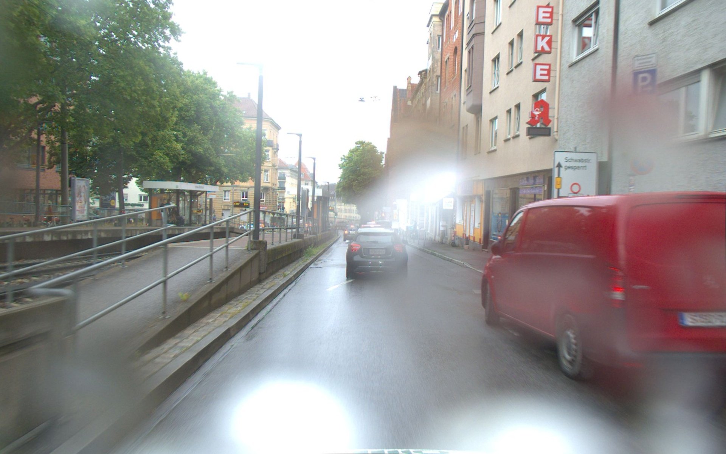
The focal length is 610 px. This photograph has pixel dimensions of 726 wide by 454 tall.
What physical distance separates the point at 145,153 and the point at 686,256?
46.9 m

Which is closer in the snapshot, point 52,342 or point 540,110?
point 52,342

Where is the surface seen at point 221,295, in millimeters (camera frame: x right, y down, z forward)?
(-2335, 1086, 9647)

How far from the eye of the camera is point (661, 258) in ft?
15.9

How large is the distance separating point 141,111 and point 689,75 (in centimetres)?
2457

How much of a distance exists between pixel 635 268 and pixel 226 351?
445cm

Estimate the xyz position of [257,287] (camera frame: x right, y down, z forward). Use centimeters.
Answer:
(-230, 126, 1265)

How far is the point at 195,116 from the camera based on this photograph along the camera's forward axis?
6149 cm

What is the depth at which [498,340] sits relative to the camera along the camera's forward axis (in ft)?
26.0

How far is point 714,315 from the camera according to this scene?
5339 mm

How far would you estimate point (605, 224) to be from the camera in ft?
18.7

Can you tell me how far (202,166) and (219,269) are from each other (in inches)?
2146

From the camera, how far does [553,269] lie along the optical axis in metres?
6.93

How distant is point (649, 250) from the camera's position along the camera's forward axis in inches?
192

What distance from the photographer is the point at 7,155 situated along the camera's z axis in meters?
32.8

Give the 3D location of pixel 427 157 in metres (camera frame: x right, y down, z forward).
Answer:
(5.14, -5.45, 53.15)

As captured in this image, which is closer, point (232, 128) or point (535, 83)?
point (535, 83)

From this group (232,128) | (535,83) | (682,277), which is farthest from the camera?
(232,128)

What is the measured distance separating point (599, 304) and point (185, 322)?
4914 mm

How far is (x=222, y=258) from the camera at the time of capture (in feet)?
40.2

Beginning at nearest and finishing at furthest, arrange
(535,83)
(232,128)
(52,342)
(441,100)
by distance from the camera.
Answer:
1. (52,342)
2. (535,83)
3. (441,100)
4. (232,128)

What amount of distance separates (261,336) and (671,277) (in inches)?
195

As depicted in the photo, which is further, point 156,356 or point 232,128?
point 232,128
